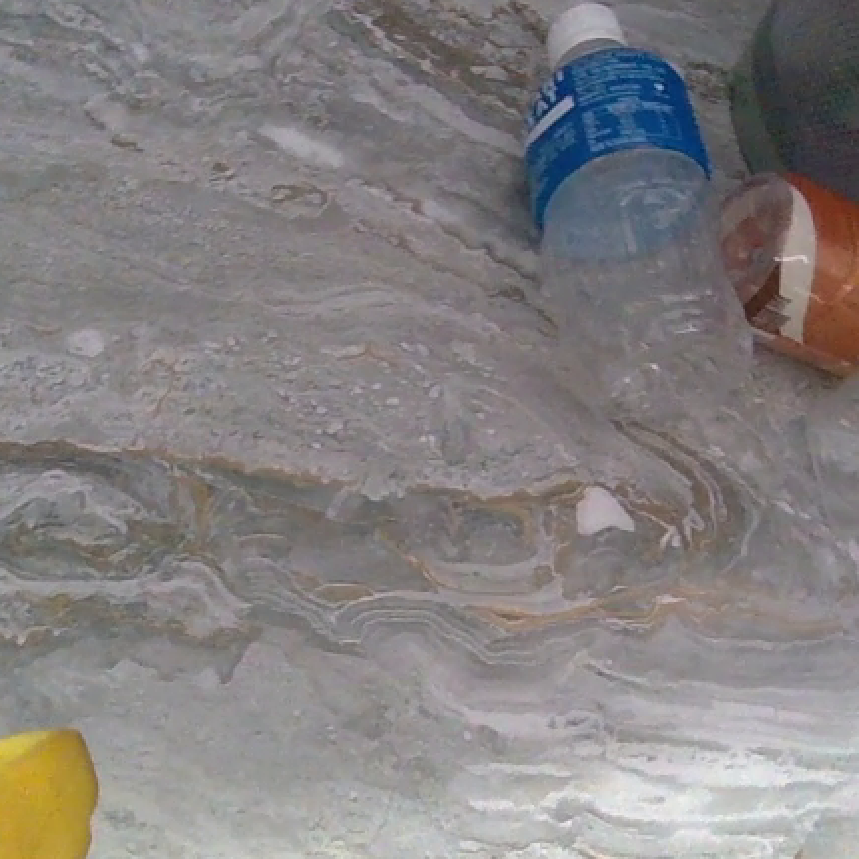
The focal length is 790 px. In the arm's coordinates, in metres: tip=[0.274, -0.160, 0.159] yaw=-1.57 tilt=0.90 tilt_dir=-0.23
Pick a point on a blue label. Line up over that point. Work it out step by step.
Blue label: at (616, 98)
Spot straight below the gripper: (340, 805)
Offset right in the image ~ 0.070 m
Offset up in the image ~ 0.222 m
Image right, in the arm's axes = (cos(yaw), sin(yaw)) = (cos(-1.57), sin(-1.57)) = (0.001, -1.000)
Image up, in the arm's axes = (-sin(yaw), cos(yaw)) = (1.000, 0.001)
Move = offset right * image right + offset up * image up = 0.070 * (0.001, -1.000) + 0.222 * (1.000, 0.001) = (0.222, -0.070) m
New position = tip + move = (0.274, -0.160) + (0.222, -0.070) = (0.496, -0.230) m
Length of the move = sqrt(0.222**2 + (-0.070)**2) = 0.233 m
Lined up already (within 0.02 m)? 0.233 >= 0.02, so no
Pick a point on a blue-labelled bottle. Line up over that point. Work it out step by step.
Blue-labelled bottle: at (648, 311)
Spot straight below the gripper: (340, 805)
Offset right in the image ~ 0.078 m
Offset up in the image ~ 0.140 m
Image right, in the arm's axes = (cos(yaw), sin(yaw)) = (cos(-1.57), sin(-1.57)) = (0.001, -1.000)
Image up, in the arm's axes = (-sin(yaw), cos(yaw)) = (1.000, 0.001)
Move = offset right * image right + offset up * image up = 0.078 * (0.001, -1.000) + 0.140 * (1.000, 0.001) = (0.140, -0.078) m
New position = tip + move = (0.274, -0.160) + (0.140, -0.078) = (0.414, -0.238) m
Length of the move = sqrt(0.140**2 + (-0.078)**2) = 0.160 m
Lined up already (within 0.02 m)? 0.160 >= 0.02, so no
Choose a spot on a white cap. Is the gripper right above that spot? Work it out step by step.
White cap: at (576, 26)
Spot straight below the gripper: (340, 805)
Offset right in the image ~ 0.064 m
Offset up in the image ~ 0.276 m
Image right, in the arm's axes = (cos(yaw), sin(yaw)) = (cos(-1.57), sin(-1.57)) = (0.001, -1.000)
Image up, in the arm's axes = (-sin(yaw), cos(yaw)) = (1.000, 0.001)
Move = offset right * image right + offset up * image up = 0.064 * (0.001, -1.000) + 0.276 * (1.000, 0.001) = (0.276, -0.064) m
New position = tip + move = (0.274, -0.160) + (0.276, -0.064) = (0.550, -0.224) m
Length of the move = sqrt(0.276**2 + (-0.064)**2) = 0.283 m
Lined up (within 0.02 m)? 0.283 >= 0.02, so no
